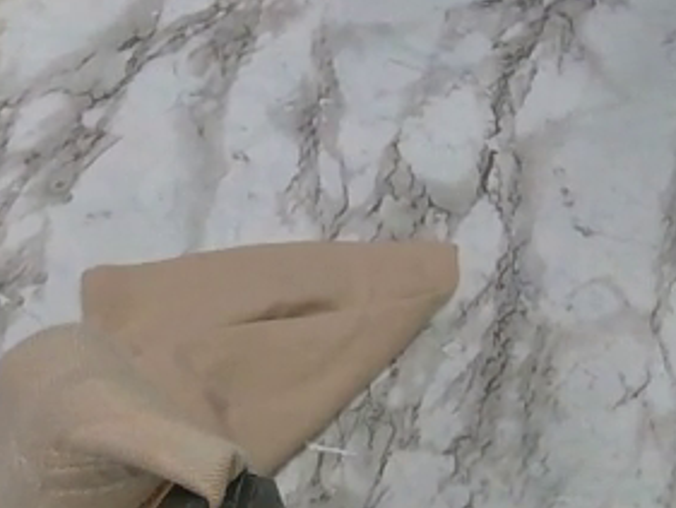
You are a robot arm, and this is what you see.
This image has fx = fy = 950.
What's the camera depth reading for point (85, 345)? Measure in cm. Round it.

17

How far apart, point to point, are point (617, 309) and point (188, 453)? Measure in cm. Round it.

37

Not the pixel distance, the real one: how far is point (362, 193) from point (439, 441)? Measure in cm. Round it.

14

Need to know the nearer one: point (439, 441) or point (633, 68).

point (439, 441)

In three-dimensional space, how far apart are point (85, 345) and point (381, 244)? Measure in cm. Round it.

31

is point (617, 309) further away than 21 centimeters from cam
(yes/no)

Yes.

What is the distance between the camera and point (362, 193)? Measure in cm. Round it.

49

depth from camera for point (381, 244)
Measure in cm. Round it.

47

